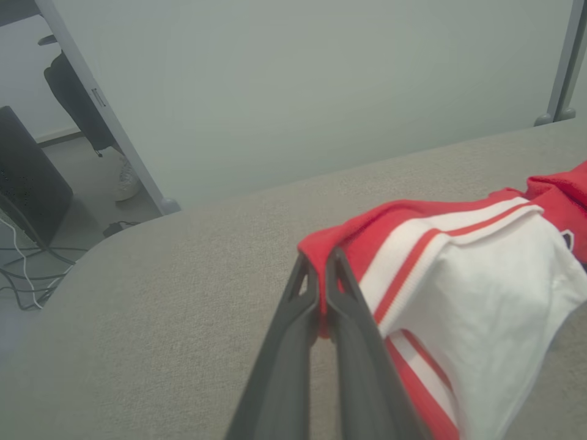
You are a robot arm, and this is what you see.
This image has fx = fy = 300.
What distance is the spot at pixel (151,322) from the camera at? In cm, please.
Close to 27.3cm.
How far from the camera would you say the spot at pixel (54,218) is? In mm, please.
Maybe 1386mm.
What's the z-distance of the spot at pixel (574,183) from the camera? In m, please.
The spot at pixel (574,183) sits about 0.171m away.
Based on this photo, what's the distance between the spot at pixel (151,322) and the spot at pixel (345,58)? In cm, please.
roughly 56.8cm
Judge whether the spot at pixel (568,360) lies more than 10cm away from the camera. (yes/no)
Yes
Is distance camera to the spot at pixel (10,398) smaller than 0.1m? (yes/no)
No
